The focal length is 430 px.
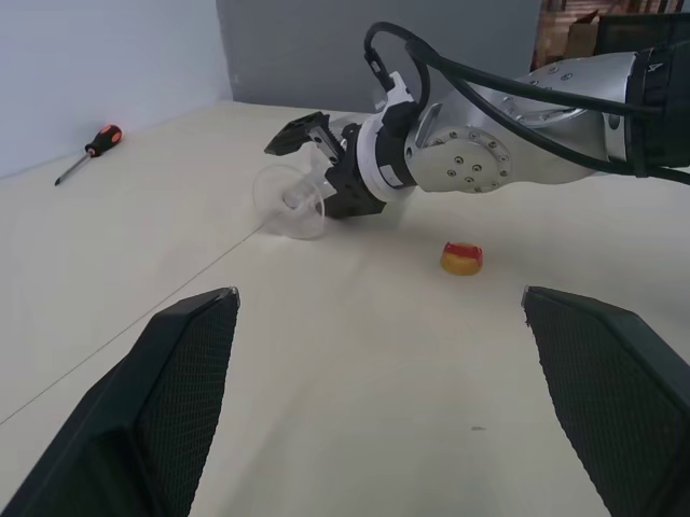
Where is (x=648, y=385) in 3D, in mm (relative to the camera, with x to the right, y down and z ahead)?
(45, 19, 63)

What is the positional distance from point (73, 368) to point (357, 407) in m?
0.18

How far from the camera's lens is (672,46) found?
0.20m

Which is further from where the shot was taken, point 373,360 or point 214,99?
point 214,99

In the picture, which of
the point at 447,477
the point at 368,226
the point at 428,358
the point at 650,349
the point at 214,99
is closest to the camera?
the point at 650,349

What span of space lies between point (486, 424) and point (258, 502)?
112mm

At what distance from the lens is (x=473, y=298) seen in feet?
0.94

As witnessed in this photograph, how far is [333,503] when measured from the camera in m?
0.18

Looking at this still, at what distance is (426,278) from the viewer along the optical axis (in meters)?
0.31

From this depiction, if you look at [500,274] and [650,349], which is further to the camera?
[500,274]

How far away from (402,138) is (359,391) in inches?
6.70

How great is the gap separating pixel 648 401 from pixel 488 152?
0.688ft

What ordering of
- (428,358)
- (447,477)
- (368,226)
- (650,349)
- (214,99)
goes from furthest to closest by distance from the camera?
(214,99) → (368,226) → (428,358) → (447,477) → (650,349)

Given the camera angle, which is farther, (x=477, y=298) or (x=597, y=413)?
(x=477, y=298)

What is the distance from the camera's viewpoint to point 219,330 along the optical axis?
90 mm

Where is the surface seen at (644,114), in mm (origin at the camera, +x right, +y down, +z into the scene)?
(140, -68, 197)

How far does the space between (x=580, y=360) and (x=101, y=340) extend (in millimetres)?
285

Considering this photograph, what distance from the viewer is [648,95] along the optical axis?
199 mm

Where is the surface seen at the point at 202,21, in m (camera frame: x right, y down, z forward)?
(-0.263, -0.437, 0.767)

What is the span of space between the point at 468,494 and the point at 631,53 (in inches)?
9.07

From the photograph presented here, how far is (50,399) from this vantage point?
0.24m

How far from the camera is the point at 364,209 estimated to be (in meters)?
0.35

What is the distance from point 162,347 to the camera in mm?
69
